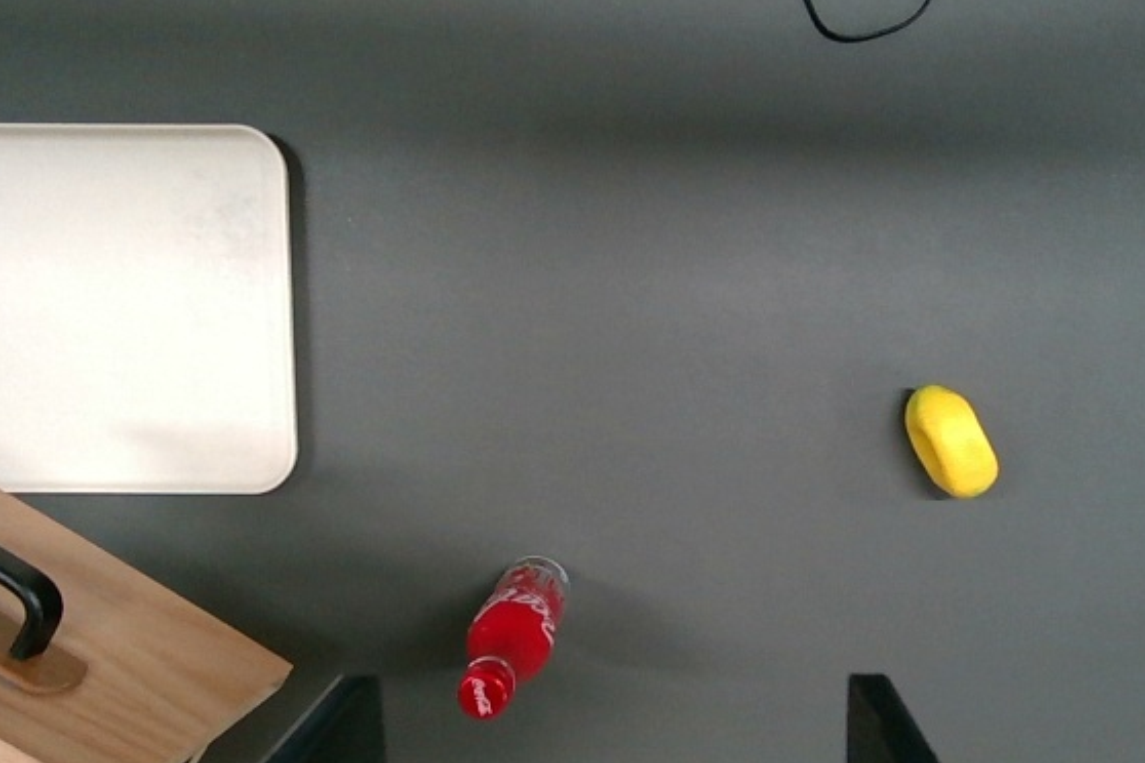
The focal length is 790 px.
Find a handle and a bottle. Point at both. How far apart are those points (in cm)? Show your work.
Handle: pixel (44, 606), depth ≈ 32.9 cm
Bottle: pixel (511, 632), depth ≈ 47.3 cm
Gap across the image ≈ 17.8 cm
Depth gap = 47.3 − 32.9 = 14.4 cm
Straight-line distance = √(gap across the image² + depth gap²) = √(17.8² + 14.4²) = 22.9 cm
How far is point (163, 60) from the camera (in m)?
0.567
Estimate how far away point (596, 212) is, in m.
0.581
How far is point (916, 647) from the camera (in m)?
0.616
